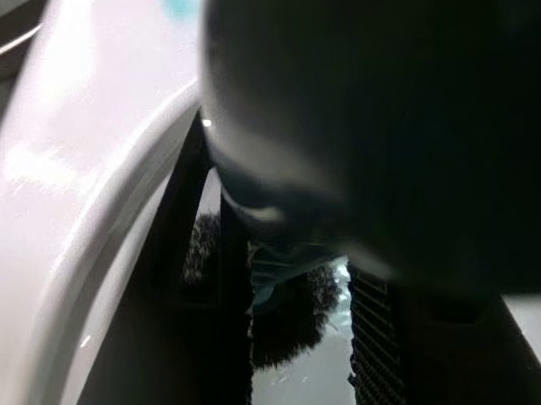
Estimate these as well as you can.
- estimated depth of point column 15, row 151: 0.251 metres
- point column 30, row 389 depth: 0.245 metres
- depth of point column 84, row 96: 0.255 metres
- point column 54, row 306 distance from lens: 0.247 metres
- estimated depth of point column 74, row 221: 0.249 metres
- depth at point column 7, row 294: 0.245 metres
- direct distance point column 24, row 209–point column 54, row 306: 0.038 metres
